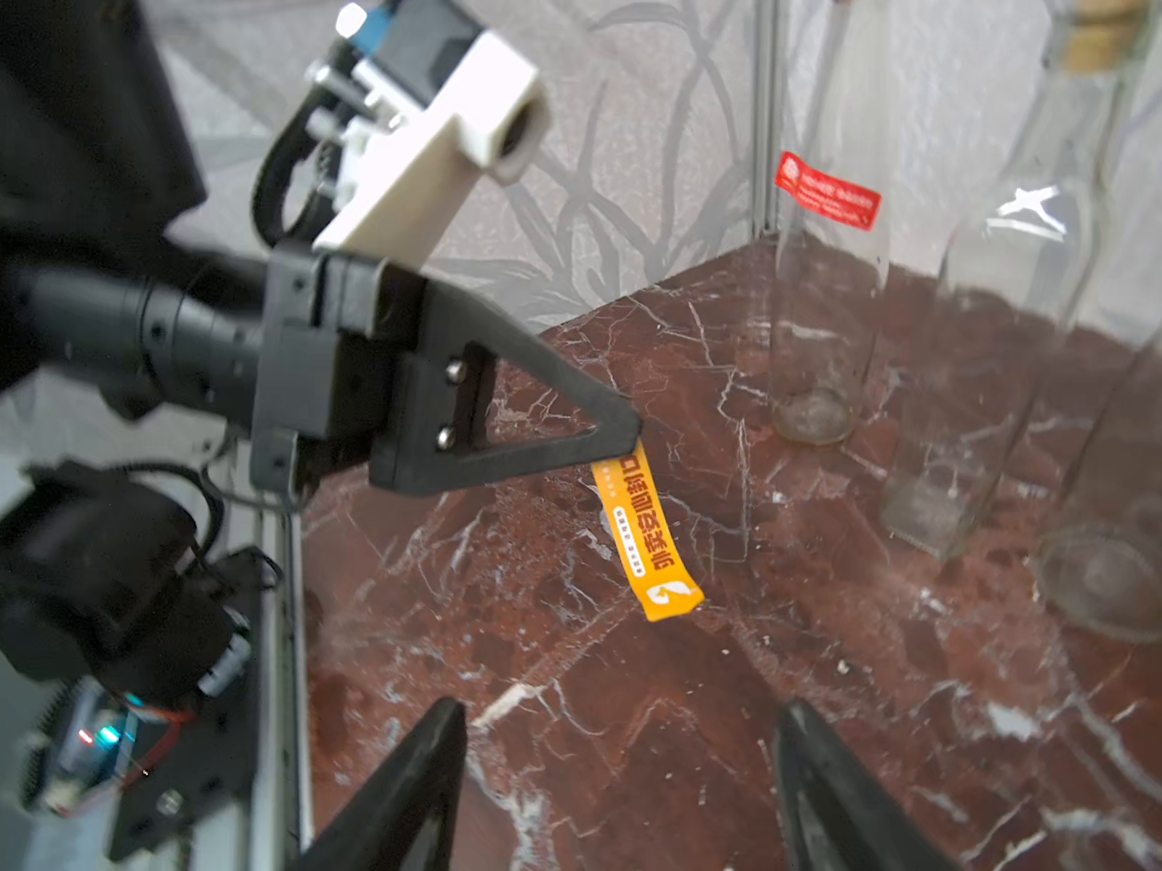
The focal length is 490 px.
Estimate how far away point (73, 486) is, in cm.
26.3
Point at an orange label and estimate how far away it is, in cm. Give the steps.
Position in the image: (650, 536)
Edge pixels: (615, 547), (667, 526)
Size in the image = sqrt((667 - 615)^2 + (547 - 526)^2) = 56 px
True size ≈ 2.0 cm
Distance from the camera = focal length * true size / size in the image = 490 * 2.0 / 56 = 17.5 cm
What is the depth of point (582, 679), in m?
0.297
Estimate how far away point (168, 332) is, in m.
0.155
